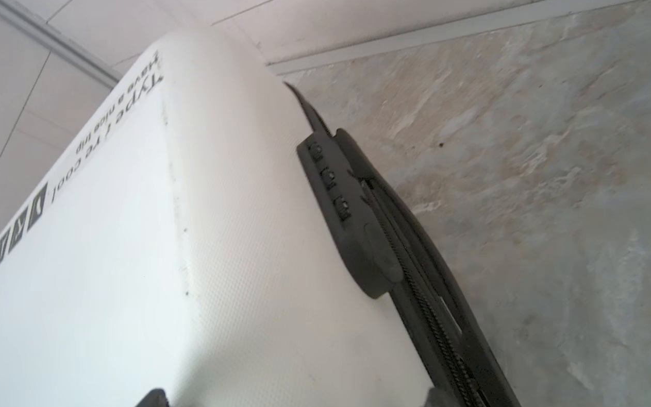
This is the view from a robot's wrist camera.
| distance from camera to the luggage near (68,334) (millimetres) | 133 |
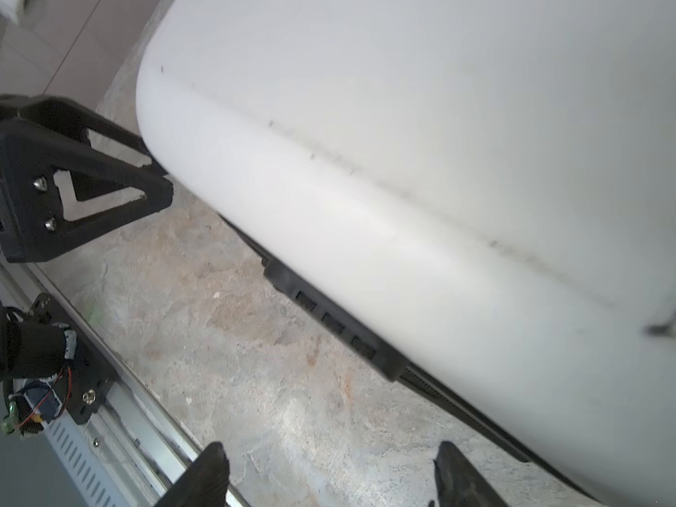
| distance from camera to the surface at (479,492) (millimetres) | 65 |
